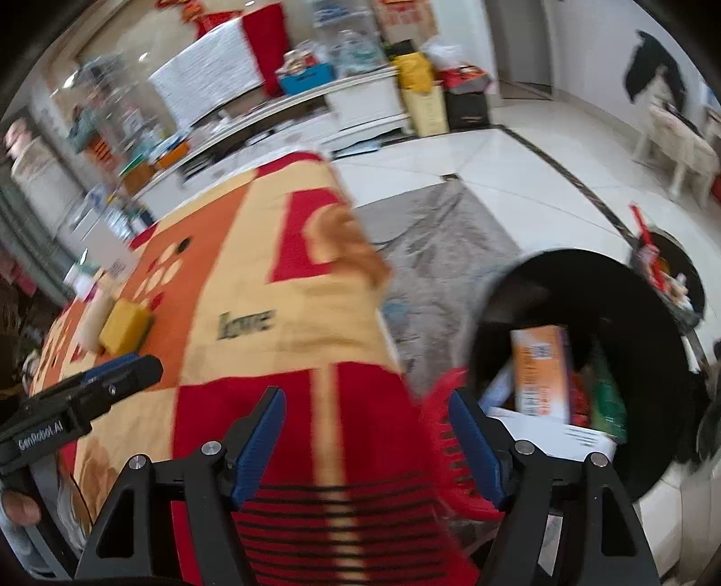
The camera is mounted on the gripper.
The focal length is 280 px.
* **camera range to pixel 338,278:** 8.2 inches
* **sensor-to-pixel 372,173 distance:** 49.2 inches
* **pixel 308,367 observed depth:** 6.7 inches
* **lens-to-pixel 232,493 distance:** 2.3 inches
